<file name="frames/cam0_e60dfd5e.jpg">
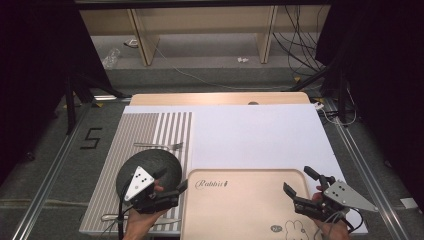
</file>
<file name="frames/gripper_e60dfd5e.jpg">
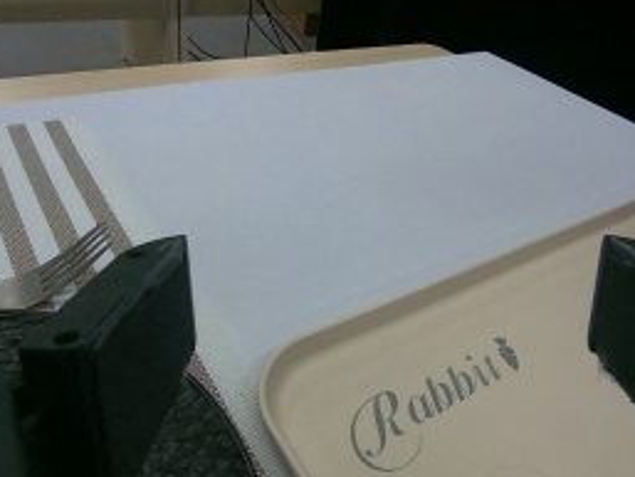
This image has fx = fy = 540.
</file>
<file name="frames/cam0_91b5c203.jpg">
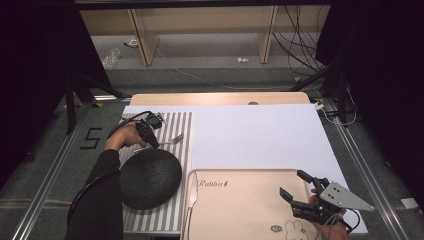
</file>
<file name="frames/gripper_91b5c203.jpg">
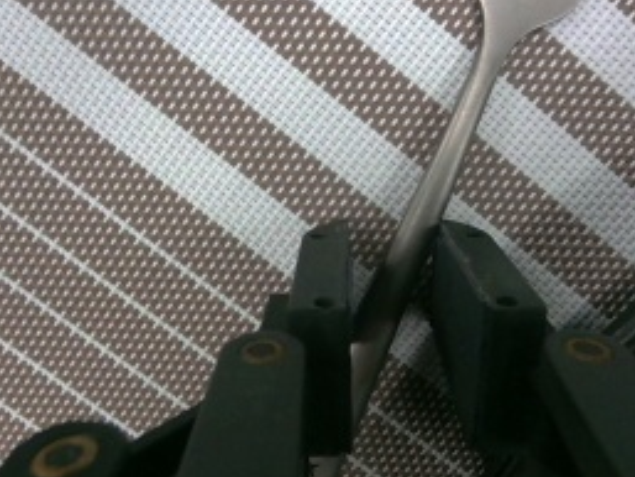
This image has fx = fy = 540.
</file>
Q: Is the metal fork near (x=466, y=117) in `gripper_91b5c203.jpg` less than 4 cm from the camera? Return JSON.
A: {"result": false}
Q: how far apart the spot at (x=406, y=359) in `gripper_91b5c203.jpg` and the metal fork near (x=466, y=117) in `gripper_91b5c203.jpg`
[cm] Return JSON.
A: {"result_cm": 5.0}
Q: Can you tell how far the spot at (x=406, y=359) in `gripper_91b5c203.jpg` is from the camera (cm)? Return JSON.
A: {"result_cm": 11.2}
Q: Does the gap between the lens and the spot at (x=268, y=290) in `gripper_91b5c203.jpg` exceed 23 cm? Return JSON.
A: {"result": false}
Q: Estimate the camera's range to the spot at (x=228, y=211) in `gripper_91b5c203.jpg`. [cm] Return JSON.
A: {"result_cm": 11.1}
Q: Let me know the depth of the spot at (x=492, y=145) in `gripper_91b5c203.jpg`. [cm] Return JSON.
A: {"result_cm": 10.3}
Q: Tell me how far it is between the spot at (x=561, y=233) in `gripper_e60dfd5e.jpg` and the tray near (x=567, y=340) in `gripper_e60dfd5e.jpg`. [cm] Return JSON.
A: {"result_cm": 9.1}
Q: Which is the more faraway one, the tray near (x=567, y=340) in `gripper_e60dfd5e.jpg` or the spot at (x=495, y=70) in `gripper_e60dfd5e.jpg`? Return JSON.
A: {"result": "spot at (x=495, y=70) in `gripper_e60dfd5e.jpg`"}
